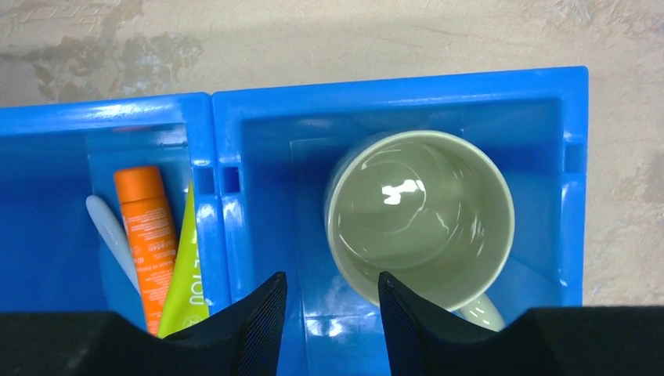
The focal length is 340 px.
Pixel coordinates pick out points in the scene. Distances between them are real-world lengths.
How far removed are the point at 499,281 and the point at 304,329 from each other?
14.8 centimetres

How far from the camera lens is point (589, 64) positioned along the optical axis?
239 millimetres

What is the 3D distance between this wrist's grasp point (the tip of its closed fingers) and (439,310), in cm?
6.1

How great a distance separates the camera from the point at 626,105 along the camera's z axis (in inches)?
9.49

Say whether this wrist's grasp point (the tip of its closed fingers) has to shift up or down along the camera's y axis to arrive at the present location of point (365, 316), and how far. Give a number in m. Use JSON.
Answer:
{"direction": "down", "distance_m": 0.059}

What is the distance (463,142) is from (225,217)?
0.11m

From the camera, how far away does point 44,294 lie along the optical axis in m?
0.21

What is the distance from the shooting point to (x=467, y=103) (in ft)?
0.45

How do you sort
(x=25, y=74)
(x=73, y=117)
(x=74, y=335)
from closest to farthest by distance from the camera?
1. (x=74, y=335)
2. (x=73, y=117)
3. (x=25, y=74)

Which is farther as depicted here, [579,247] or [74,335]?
[579,247]

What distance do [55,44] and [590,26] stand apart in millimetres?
386

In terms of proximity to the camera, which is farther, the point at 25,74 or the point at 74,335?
the point at 25,74

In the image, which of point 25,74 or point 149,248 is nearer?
point 149,248

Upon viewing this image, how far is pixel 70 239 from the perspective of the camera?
23.2cm

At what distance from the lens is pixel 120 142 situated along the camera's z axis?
0.22 meters

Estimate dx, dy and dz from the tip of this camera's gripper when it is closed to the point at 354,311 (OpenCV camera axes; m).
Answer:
(0.015, 0.055, 0.113)

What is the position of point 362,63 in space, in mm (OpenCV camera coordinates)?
(17, -92, 243)

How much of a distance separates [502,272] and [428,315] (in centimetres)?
12.3

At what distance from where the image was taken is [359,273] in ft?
0.61

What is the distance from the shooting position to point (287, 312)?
214 millimetres

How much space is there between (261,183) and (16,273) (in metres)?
0.16

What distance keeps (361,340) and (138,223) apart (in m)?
0.18

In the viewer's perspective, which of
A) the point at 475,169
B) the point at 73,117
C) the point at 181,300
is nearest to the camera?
the point at 73,117

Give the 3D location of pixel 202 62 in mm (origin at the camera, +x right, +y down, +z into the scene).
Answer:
(-99, -94, 246)

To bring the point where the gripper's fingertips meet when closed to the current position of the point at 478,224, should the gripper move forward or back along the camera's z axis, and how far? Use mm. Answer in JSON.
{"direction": "forward", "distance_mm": 55}

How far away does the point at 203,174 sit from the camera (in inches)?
5.55

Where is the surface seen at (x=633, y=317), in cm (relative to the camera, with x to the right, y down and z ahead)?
(3.0, 1.3, 3.4)
